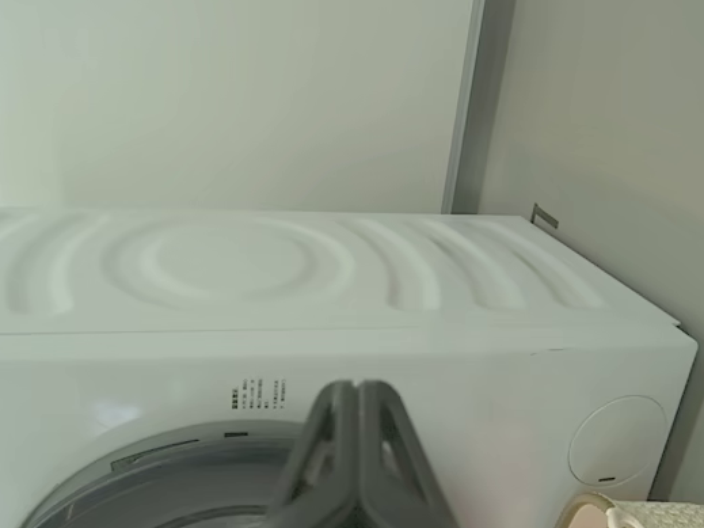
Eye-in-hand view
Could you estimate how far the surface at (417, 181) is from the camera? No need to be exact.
120 cm
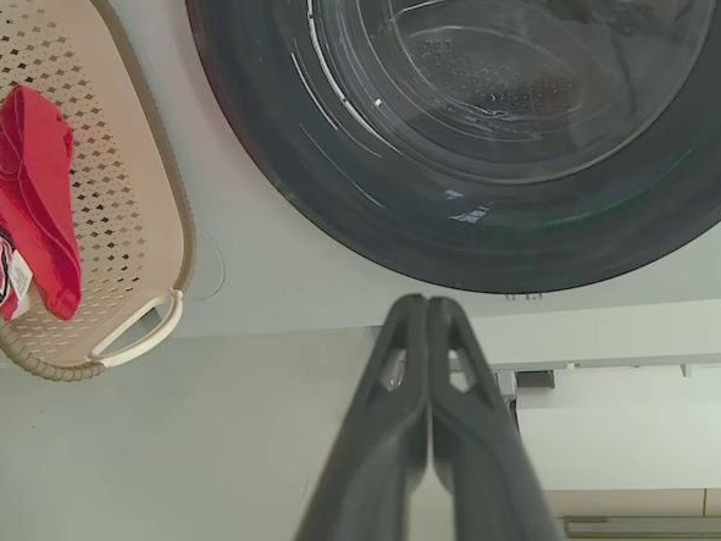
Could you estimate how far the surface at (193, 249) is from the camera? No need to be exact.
55 cm
